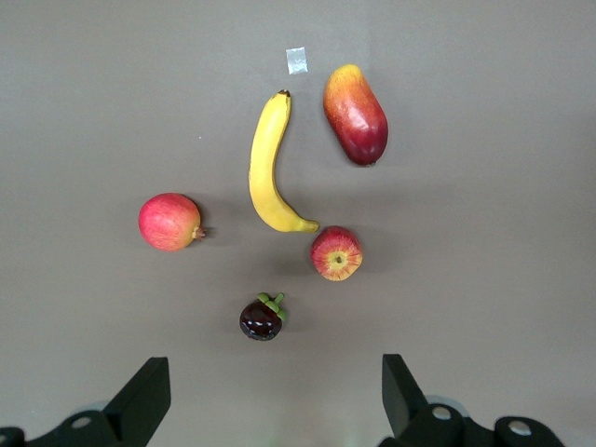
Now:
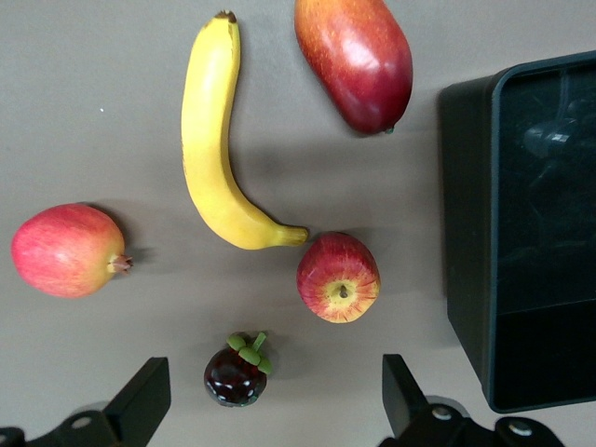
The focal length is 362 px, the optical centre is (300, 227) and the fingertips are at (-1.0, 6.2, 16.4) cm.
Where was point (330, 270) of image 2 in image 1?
[331, 244]
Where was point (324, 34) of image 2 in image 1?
[339, 109]
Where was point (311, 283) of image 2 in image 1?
[319, 252]
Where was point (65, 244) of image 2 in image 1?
[174, 214]
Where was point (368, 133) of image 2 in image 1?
[360, 165]
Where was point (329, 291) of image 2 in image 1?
[330, 259]
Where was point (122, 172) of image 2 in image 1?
[205, 176]
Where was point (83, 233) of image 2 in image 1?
[183, 209]
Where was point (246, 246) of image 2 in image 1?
[279, 228]
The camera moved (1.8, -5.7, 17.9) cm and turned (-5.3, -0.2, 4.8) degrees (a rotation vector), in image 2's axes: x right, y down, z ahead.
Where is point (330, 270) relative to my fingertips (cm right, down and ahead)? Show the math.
Same point in image 1: (331, 244)
Lens distortion: small
Without the rotation = (331, 244) rotated by (5.3, 0.2, -4.8) degrees = (332, 208)
Parallax in y = 208 − 270 = -62 px
Pixels from centre = 208 − 227 = -19 px
Depth = (focal length × move down − pixels from centre × move ahead) / parallax = (362 × (-5.7) − (-19) × 17.9) / (-62) = (-2063.4 − (-340.1)) / (-62) = -1723.3 / (-62) = 27.8 cm
Right of the camera = (x − centre x) × depth / focal length = (330 − 300) × 27.8 / 362 = 2.3 cm
Down from the camera = (y − centre y) × depth / focal length = (270 − 227) × 27.8 / 362 = 3.3 cm
From the fingertips = (right, down, depth) − fingertips = (2.3, 3.3, 27.8) − (-1.0, 6.2, 16.4) = (3.3, -2.9, 11.4) cm
Would the fingertips close on that exact spot? no
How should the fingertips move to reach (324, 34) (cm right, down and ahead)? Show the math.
Same point in image 1: (339, 109)
Lens distortion: small
Without the rotation = (339, 109) rotated by (5.3, 0.2, -4.8) degrees = (330, 68)
Parallax in y = 68 − 34 = 34 px
Pixels from centre = 68 − 227 = -159 px
Depth = (focal length × move down − pixels from centre × move ahead) / parallax = (362 × (-5.7) − (-159) × 17.9) / 34 = (-2063.4 − (-2846.1)) / 34 = 782.7 / 34 = 23.0 cm
Right of the camera = (x − centre x) × depth / focal length = (324 − 300) × 23.0 / 362 = 1.5 cm
Down from the camera = (y − centre y) × depth / focal length = (34 − 227) × 23.0 / 362 = -12.3 cm
From the fingertips = (right, down, depth) − fingertips = (1.5, -12.3, 23.0) − (-1.0, 6.2, 16.4) = (2.5, -18.5, 6.6) cm
Would the fingertips close on that exact spot? no
